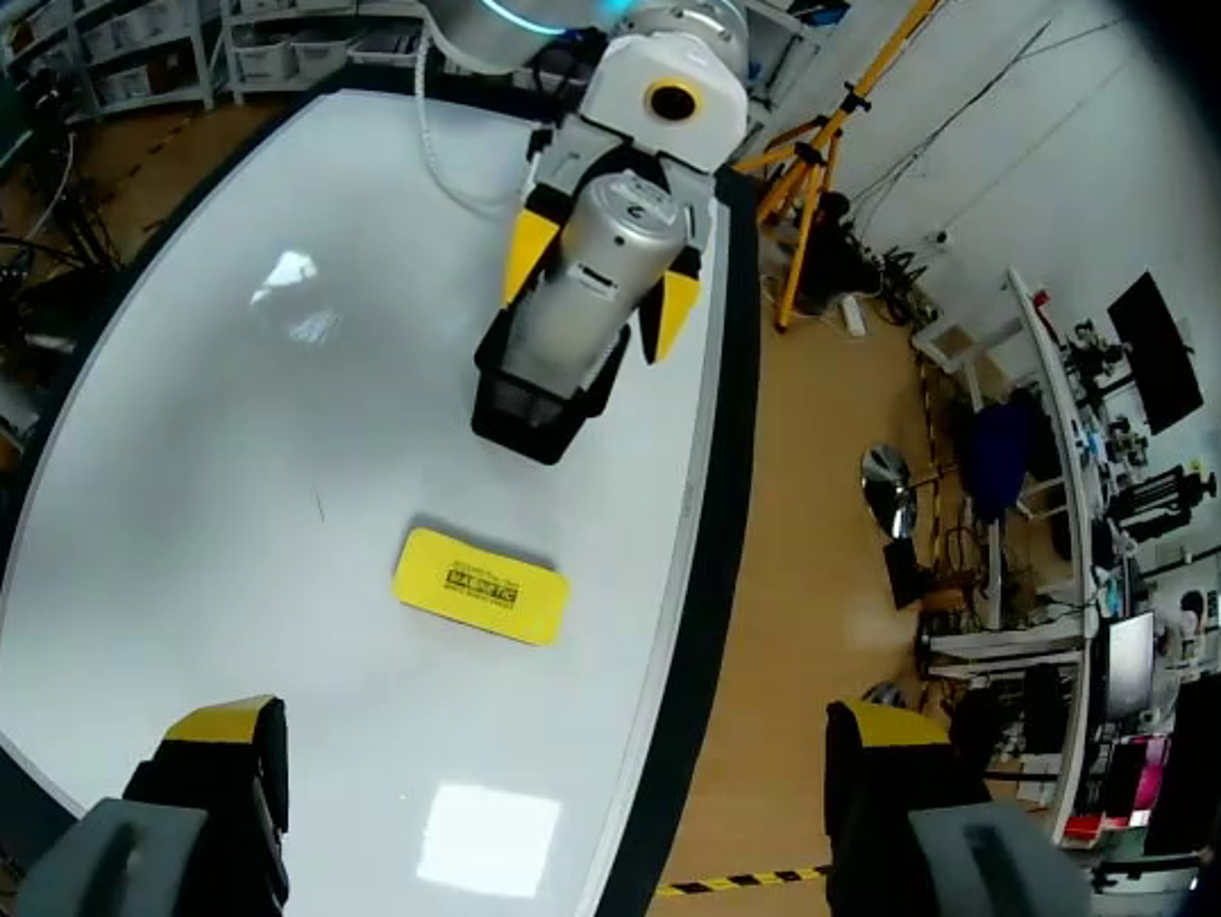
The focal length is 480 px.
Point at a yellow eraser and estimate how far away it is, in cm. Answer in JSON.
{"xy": [486, 591], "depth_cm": 29.5}
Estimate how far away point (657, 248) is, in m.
0.17
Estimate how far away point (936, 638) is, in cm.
134.6
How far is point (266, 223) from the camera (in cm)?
35.6
